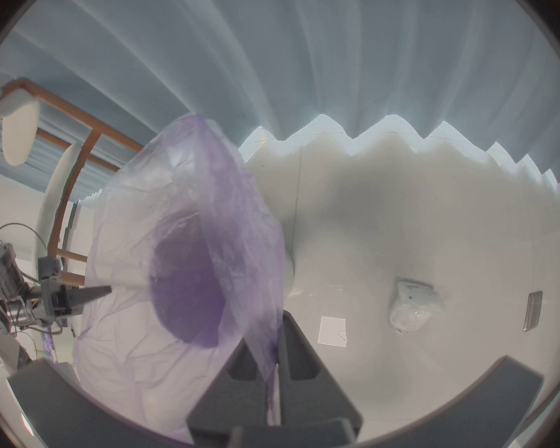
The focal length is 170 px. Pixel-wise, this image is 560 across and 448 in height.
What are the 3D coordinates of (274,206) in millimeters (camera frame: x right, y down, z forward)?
(-15, -50, 463)

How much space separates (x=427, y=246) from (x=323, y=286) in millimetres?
267

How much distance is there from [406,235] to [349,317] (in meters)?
0.230

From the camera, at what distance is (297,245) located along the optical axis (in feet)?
1.356

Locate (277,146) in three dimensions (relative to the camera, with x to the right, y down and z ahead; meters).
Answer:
(-0.006, -0.251, 0.515)

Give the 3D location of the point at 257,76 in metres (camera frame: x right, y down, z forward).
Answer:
(-0.044, -0.296, 0.269)

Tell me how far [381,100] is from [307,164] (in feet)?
0.852

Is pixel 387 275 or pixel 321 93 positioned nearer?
pixel 387 275

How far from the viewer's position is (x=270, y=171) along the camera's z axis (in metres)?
0.498

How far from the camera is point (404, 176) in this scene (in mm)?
365

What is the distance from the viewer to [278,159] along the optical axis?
0.501m

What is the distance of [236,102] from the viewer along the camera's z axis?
0.404 m

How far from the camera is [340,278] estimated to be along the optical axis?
0.359 metres

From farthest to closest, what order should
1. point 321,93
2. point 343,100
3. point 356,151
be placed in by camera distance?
1. point 356,151
2. point 321,93
3. point 343,100

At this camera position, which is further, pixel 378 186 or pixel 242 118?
pixel 242 118

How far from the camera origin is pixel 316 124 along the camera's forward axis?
0.483m

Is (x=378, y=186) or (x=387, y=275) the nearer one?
(x=387, y=275)

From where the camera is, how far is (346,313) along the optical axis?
332 millimetres

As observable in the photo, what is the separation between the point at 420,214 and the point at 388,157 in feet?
0.575

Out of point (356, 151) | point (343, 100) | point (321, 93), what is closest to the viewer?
point (343, 100)

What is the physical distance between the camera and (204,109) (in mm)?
359

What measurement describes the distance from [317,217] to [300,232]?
0.057m

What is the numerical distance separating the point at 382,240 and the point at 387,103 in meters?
0.356
